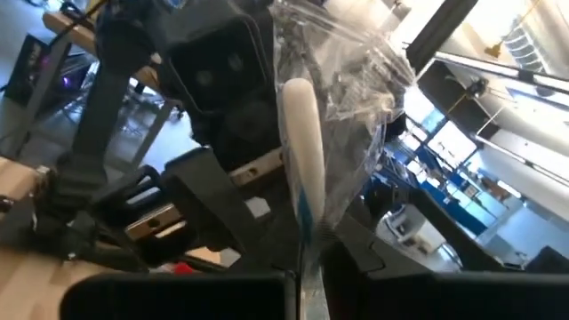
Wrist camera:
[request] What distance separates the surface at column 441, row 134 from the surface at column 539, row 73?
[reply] 2.67m
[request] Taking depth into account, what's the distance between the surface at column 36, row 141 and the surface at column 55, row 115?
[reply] 0.20m
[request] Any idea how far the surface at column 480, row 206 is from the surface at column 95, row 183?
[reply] 5.33m
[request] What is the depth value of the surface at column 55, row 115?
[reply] 1.83m
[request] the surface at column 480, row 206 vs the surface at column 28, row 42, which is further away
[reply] The surface at column 480, row 206
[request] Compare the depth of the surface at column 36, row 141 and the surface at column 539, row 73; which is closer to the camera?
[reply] The surface at column 36, row 141
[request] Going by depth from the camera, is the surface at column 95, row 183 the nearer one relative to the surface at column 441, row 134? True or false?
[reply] True
